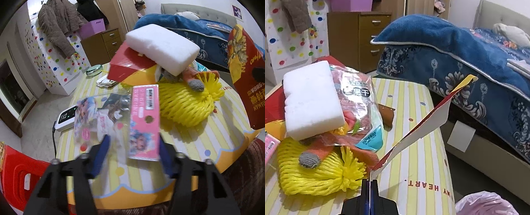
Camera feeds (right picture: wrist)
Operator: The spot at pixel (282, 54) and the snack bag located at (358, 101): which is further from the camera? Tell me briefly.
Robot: Farther: the spot at pixel (282, 54)
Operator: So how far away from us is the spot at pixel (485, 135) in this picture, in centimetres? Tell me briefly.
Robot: Roughly 57.4 cm.
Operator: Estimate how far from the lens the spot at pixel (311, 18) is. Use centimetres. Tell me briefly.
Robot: Around 133.0 cm.
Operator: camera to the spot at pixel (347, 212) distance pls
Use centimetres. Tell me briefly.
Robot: 7.6 cm from the camera.
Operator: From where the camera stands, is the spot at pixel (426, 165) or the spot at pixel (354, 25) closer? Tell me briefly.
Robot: Closer: the spot at pixel (426, 165)
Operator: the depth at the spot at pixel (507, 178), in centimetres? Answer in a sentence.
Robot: It's about 56.0 cm away.
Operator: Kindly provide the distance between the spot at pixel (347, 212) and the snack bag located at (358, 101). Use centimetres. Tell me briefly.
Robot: Looks like 19.4 cm.
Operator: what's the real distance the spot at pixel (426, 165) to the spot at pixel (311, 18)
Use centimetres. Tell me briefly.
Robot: Roughly 164.5 cm.
